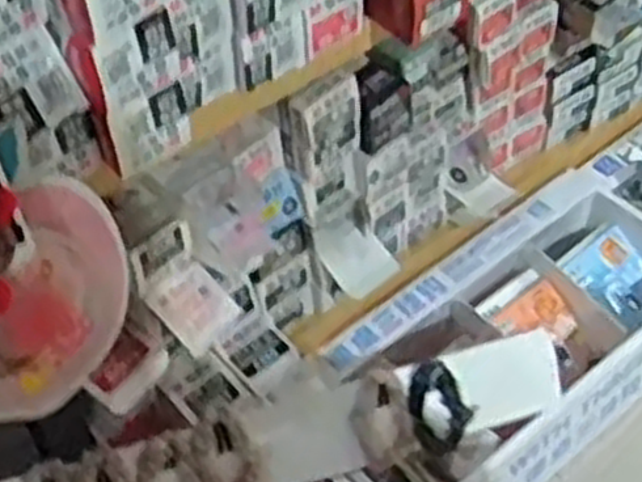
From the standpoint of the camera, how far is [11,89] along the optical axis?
1.696 feet

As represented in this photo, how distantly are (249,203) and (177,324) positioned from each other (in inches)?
3.81

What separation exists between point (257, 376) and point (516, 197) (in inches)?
11.77

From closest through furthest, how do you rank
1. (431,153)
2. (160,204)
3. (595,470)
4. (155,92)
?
(155,92)
(160,204)
(431,153)
(595,470)

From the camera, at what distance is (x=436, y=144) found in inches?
34.09

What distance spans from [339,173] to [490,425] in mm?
223

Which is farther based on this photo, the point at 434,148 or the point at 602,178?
the point at 602,178

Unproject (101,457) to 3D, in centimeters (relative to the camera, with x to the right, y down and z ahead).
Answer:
(-15.0, 14.8, 72.3)

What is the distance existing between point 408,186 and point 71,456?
334 millimetres

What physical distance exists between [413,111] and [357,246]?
0.115 meters

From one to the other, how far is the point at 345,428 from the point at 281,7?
32.7 centimetres

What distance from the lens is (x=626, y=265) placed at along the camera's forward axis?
97.7cm

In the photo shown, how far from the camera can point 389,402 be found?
773 millimetres

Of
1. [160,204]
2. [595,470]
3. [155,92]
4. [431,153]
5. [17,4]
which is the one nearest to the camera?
[17,4]

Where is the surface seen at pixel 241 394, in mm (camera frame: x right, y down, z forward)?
(-58, 112, 772)

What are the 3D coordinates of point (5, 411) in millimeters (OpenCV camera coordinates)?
(-164, 89, 551)

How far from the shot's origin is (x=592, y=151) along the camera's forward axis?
1.021 meters

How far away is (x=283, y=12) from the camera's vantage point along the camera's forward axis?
59.6 centimetres

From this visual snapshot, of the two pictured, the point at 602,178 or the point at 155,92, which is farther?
the point at 602,178

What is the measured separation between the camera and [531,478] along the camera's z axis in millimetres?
865

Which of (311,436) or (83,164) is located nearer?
(83,164)

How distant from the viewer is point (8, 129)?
512mm

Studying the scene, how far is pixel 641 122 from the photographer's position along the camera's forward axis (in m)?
1.036
